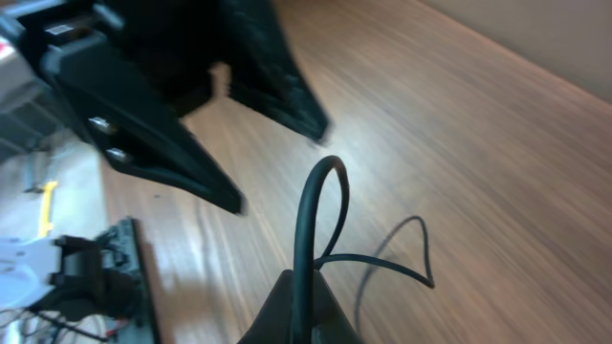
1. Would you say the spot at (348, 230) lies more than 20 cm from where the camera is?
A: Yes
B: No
A: Yes
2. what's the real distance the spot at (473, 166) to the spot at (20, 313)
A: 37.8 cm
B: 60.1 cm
B: 60.1 cm
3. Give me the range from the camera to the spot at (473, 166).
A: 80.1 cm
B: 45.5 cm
B: 45.5 cm
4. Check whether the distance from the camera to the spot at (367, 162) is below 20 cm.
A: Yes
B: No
B: No
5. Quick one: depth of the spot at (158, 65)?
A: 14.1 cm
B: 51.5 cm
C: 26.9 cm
A: 14.1 cm
